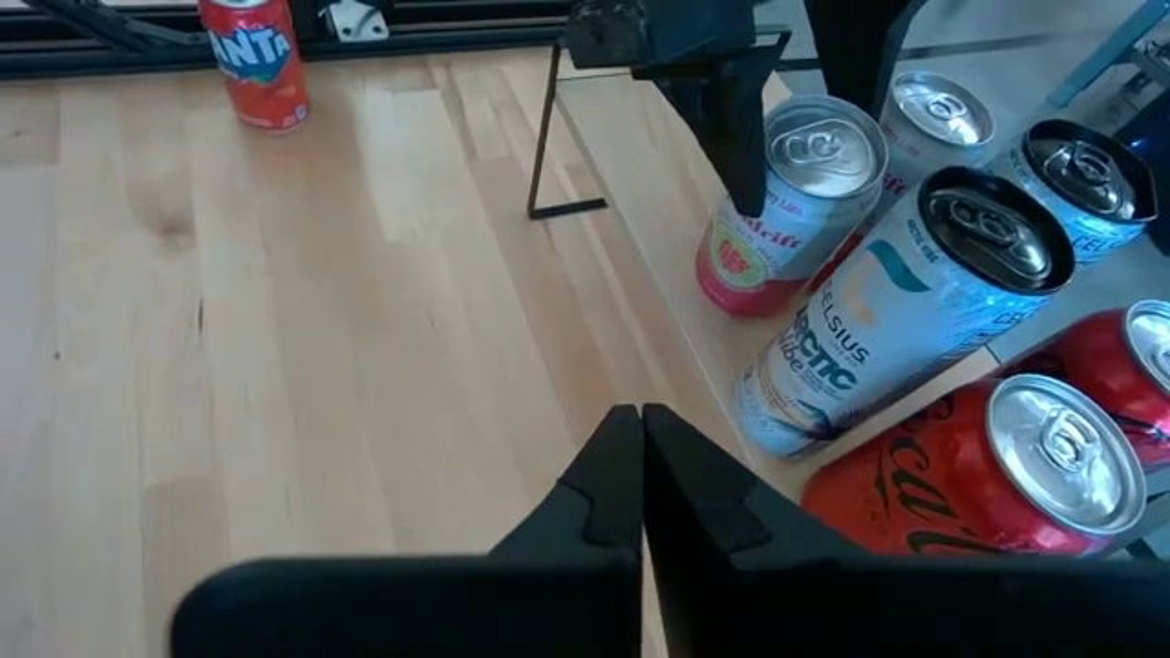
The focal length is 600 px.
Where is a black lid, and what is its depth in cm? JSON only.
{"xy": [993, 227], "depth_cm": 19.7}
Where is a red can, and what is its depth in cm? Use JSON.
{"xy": [233, 30], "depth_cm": 46.1}
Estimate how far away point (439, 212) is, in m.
0.539
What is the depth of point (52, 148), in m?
0.494
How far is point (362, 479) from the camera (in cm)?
40.6
